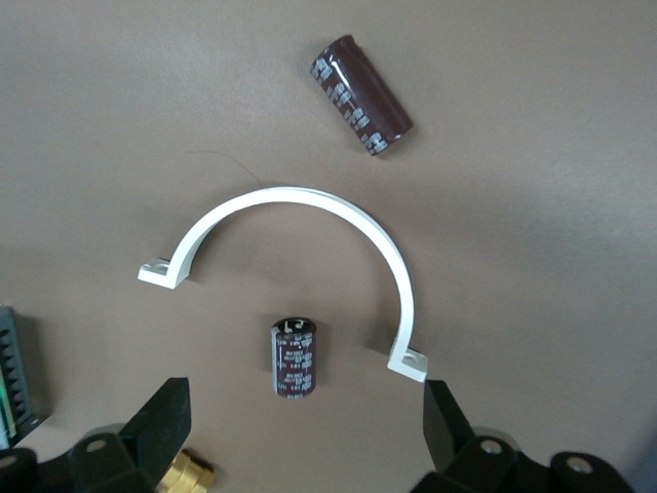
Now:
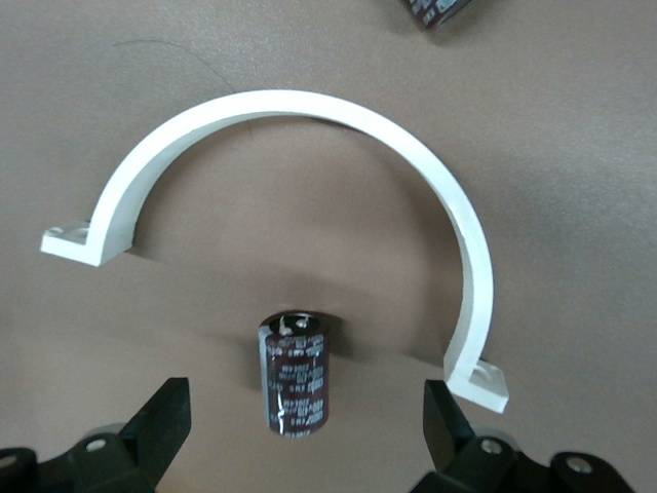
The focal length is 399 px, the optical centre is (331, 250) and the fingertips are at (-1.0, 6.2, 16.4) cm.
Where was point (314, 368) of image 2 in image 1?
[306, 353]
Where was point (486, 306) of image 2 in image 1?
[409, 316]
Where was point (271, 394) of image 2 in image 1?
[278, 370]
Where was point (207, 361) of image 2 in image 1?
[236, 350]
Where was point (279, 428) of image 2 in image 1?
[283, 392]
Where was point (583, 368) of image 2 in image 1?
[481, 357]
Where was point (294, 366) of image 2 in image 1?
[293, 351]
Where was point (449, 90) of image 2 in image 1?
[387, 185]
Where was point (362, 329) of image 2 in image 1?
[338, 330]
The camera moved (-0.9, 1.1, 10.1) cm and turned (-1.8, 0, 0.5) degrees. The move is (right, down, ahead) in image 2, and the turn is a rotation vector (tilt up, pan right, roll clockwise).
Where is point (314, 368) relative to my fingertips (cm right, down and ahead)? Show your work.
Same point in image 1: (306, 353)
Lens distortion: small
With the camera's turn undone = (306, 353) rotated by (1.8, 0, -0.5) degrees = (307, 340)
Disparity in y = 340 - 368 = -28 px
Pixels from centre = 340 - 250 = 90 px
Depth = (focal length * move down - pixels from centre * move ahead) / disparity = (399 * 1.1 - 90 * 10.1) / (-28) = (438.9 - 909) / (-28) = -470.1 / (-28) = 16.8 cm
Right of the camera = (x - centre x) * depth / focal length = (314 - 331) * 16.8 / 399 = -0.7 cm
Down from the camera = (y - centre y) * depth / focal length = (368 - 250) * 16.8 / 399 = 5.0 cm
Offset = (right, down, depth) - fingertips = (-0.7, 5.0, 16.8) - (-1.0, 6.2, 16.4) = (0.3, -1.2, 0.4) cm
Is that point where the fingertips would close? maybe
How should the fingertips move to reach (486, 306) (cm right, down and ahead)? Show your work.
Same point in image 1: (409, 316)
Lens distortion: small
With the camera's turn undone = (409, 316) rotated by (1.8, 0, -0.5) degrees = (409, 303)
Disparity in x = 409 - 486 = -77 px
Pixels from centre = 409 - 331 = 78 px
Depth = (focal length * move right - pixels from centre * move ahead) / disparity = (399 * (-0.9) - 78 * 10.1) / (-77) = (-359.1 - 787.8) / (-77) = -1146.9 / (-77) = 14.9 cm
Right of the camera = (x - centre x) * depth / focal length = (486 - 331) * 14.9 / 399 = 5.8 cm
Down from the camera = (y - centre y) * depth / focal length = (306 - 250) * 14.9 / 399 = 2.1 cm
Offset = (right, down, depth) - fingertips = (5.8, 2.1, 14.9) - (-1.0, 6.2, 16.4) = (6.8, -4.1, -1.5) cm
Is that point where the fingertips would close? no
